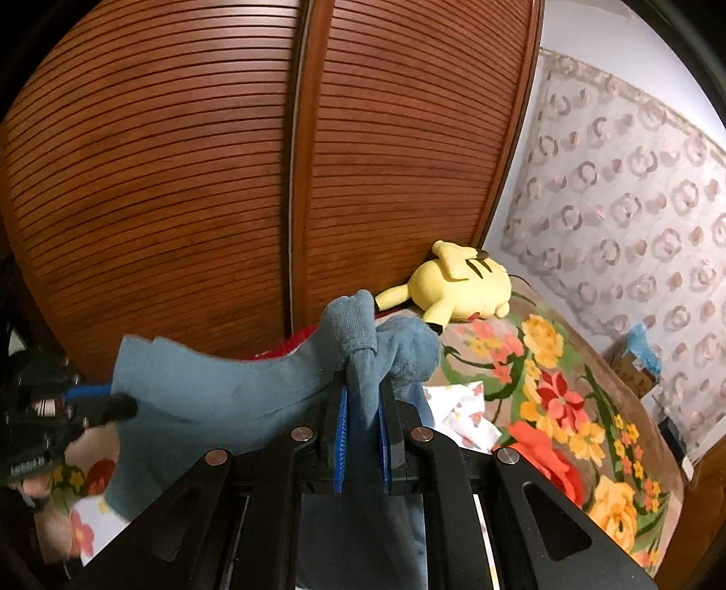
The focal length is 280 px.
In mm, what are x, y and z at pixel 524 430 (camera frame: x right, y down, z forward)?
(430, 300, 634)

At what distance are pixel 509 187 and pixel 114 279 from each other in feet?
6.61

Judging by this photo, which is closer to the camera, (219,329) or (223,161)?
(223,161)

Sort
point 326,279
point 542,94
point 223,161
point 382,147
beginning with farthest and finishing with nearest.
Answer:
1. point 542,94
2. point 326,279
3. point 382,147
4. point 223,161

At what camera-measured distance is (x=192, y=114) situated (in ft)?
1.20

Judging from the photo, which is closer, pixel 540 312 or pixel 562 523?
pixel 562 523

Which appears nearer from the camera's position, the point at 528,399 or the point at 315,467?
the point at 315,467

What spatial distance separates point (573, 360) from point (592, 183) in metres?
1.06

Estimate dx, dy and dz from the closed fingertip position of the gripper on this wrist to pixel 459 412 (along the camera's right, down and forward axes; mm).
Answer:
(231, 188, 495)

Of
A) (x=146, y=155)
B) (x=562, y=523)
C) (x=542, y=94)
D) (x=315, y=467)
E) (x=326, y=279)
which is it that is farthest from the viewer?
(x=542, y=94)

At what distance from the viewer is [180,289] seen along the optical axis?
0.56 metres

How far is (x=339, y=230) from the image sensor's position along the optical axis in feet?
2.33

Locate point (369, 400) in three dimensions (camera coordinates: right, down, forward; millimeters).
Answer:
(4, 30, 101)

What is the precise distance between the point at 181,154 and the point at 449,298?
747 millimetres

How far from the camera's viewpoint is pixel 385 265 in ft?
2.91

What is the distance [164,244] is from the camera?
0.49 m

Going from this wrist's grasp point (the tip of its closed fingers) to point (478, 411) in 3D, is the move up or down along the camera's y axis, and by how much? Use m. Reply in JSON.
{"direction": "down", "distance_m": 0.196}

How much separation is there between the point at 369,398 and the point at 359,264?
2.428 ft

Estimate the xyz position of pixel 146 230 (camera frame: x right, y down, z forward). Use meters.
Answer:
(-0.408, -0.163, 0.445)

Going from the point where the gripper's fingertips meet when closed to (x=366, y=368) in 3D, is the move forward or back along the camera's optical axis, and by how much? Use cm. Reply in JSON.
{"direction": "back", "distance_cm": 2.3}

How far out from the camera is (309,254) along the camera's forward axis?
0.70 m

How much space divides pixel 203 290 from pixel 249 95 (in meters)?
0.43

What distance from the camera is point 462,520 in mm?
49

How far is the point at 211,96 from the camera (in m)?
0.36

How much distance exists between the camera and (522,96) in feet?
2.30

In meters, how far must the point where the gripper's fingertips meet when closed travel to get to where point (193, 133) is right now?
0.53
